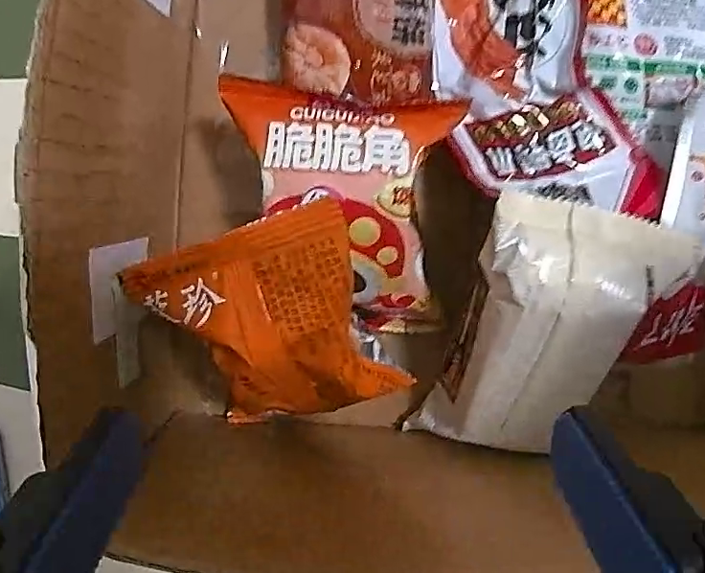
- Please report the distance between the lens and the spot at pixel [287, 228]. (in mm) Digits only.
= 159
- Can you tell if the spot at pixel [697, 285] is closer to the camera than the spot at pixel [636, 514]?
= No.
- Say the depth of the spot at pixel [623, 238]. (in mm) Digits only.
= 170
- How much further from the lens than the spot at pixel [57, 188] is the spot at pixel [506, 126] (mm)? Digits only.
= 70
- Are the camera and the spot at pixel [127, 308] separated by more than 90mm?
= Yes.
